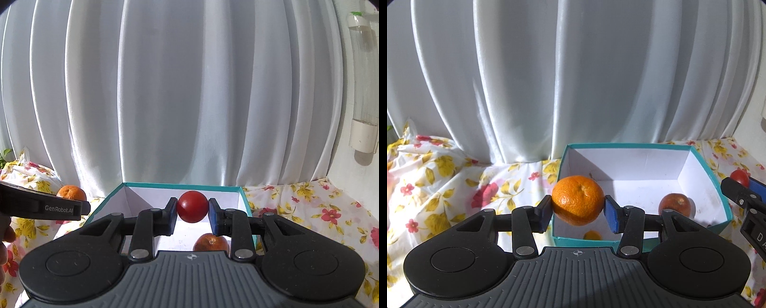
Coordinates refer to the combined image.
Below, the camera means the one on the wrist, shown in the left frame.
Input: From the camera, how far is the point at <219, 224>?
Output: About 3.7in from the camera.
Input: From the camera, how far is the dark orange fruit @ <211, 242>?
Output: About 11.5in from the camera.
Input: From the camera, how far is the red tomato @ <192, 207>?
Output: About 5.1in from the camera.
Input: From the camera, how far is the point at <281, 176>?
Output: About 21.1in from the camera.
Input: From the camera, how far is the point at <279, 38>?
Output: About 13.5in from the camera.
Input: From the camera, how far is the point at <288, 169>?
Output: About 20.5in from the camera.
